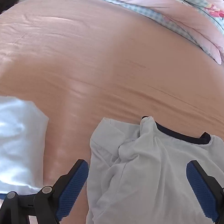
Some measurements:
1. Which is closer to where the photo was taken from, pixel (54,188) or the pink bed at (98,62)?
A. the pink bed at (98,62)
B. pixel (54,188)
B
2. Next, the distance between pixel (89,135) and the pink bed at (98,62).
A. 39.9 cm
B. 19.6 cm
B
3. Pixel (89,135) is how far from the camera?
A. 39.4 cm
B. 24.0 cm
B
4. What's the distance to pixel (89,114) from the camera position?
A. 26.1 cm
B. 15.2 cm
A
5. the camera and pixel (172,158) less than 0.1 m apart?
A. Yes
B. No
B
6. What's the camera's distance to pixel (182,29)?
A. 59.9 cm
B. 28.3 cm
A
